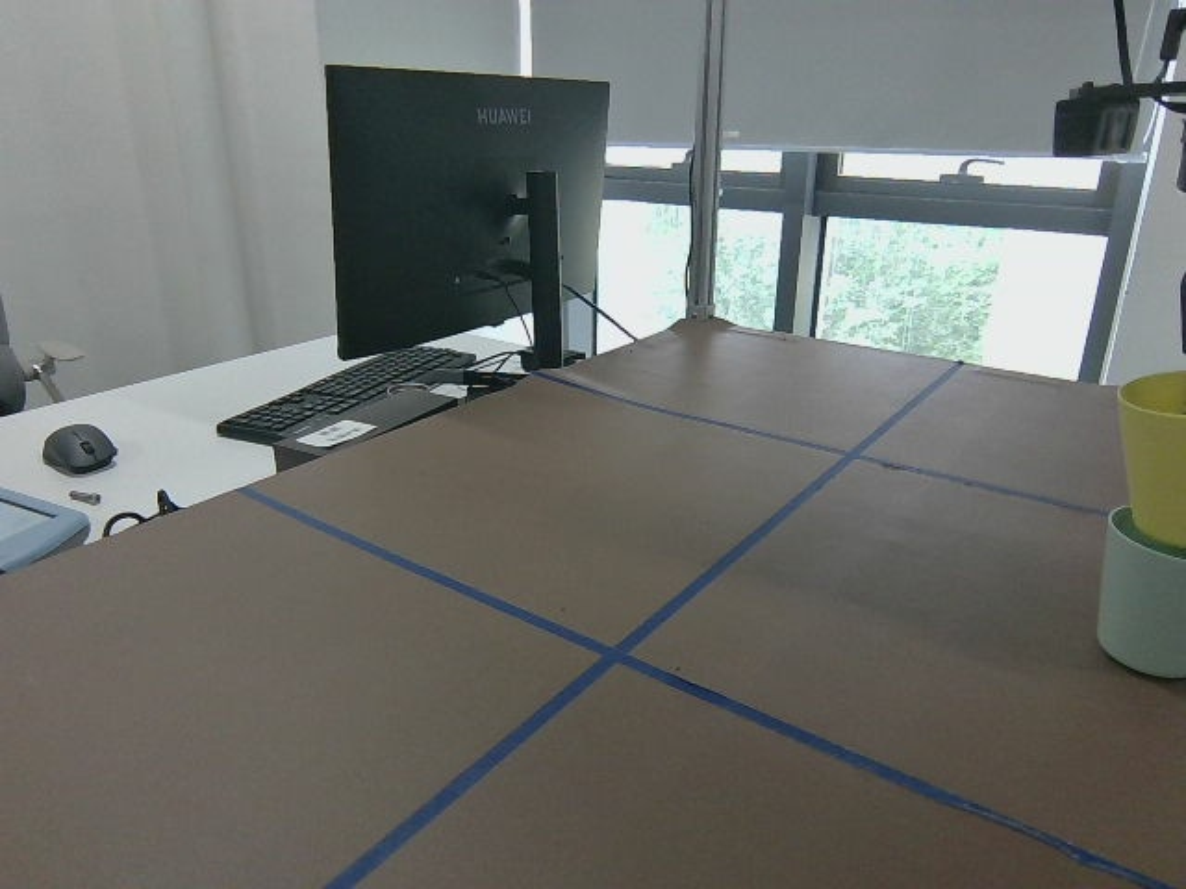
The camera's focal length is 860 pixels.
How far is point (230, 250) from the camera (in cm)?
242.6
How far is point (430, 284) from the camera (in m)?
1.057
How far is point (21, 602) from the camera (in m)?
0.576
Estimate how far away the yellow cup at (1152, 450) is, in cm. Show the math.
Real span: about 10.0 cm
Edge pixels: (1152, 375), (1152, 538)
Span in the image = 538 - 375 = 163 px
Distance from the camera = focal length * real span / span in the image = 860 * 10.0 / 163 = 52.8 cm
